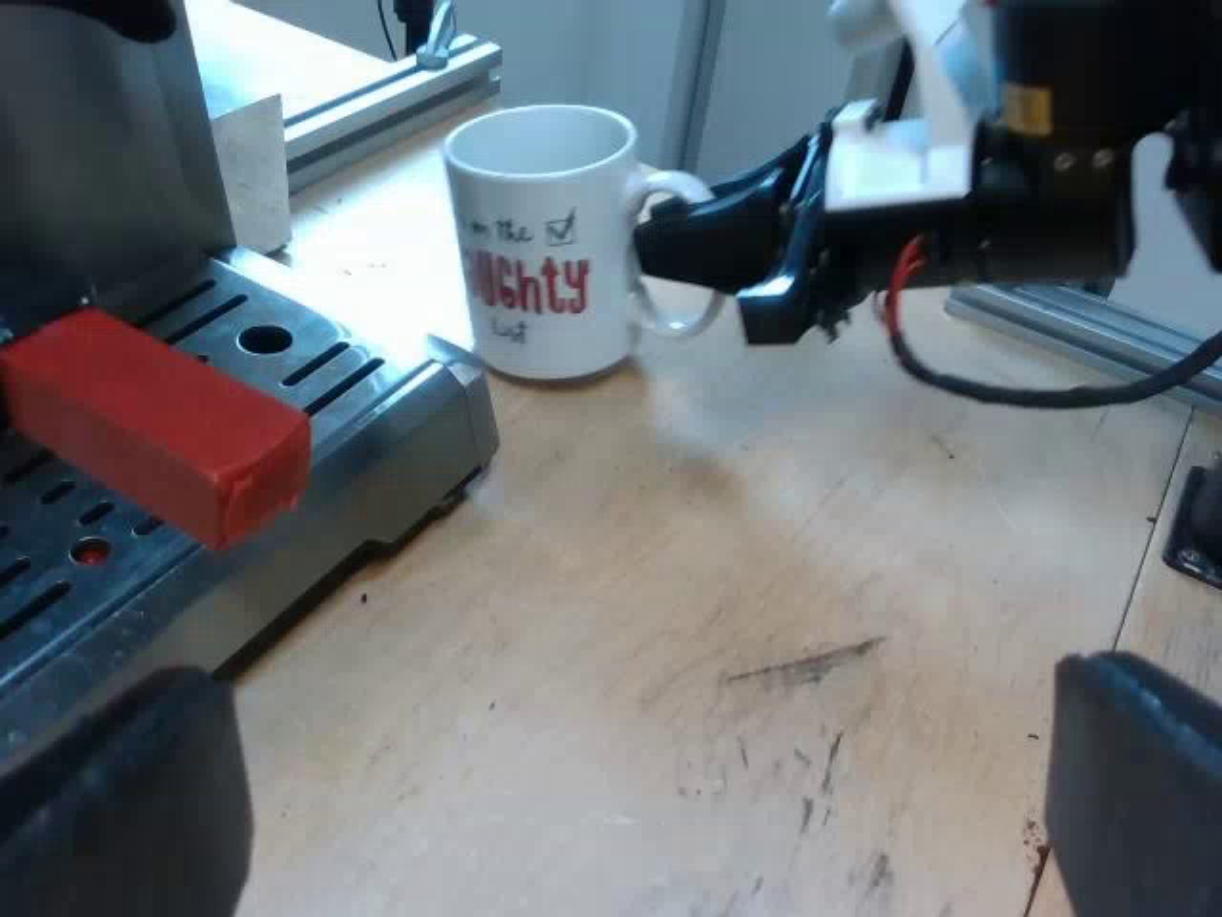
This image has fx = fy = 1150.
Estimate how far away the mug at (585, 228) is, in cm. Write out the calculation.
Real size: about 11.5 cm
Opposite edges: (566, 105), (608, 365)
Apparent size = sqrt((608 - 566)^2 + (365 - 105)^2) = 263 px
Depth = focal length * real size / apparent size = 1150 * 11.5 / 263 = 50.3 cm
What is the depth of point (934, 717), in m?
0.41
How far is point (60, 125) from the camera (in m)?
0.38
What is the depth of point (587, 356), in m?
0.51
